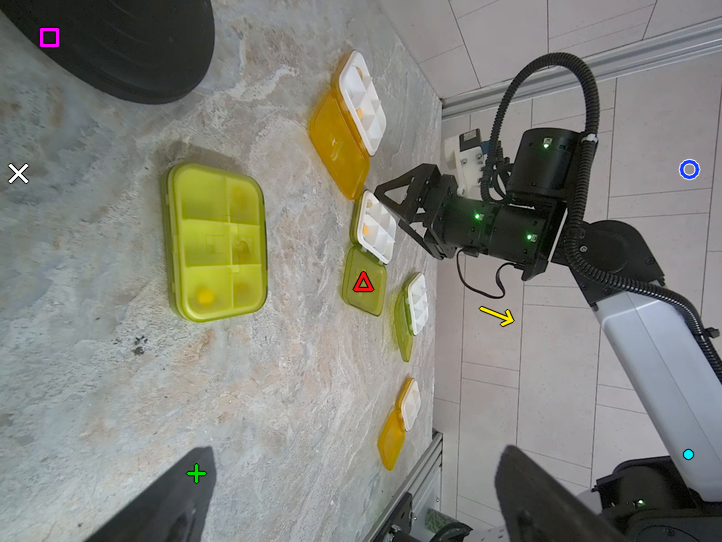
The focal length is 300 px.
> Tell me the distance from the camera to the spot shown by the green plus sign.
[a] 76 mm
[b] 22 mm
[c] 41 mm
[a]
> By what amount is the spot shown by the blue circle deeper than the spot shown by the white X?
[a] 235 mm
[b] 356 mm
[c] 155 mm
[b]
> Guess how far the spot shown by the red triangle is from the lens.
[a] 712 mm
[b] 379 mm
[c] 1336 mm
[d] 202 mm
[b]
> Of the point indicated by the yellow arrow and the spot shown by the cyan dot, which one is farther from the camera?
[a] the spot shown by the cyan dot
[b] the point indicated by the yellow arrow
[b]
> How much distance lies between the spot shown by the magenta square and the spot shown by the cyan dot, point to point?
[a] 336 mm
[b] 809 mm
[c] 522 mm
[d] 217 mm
[c]
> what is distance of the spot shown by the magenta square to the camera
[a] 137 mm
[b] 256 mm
[a]
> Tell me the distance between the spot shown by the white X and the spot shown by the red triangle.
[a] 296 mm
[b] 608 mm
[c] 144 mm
[a]
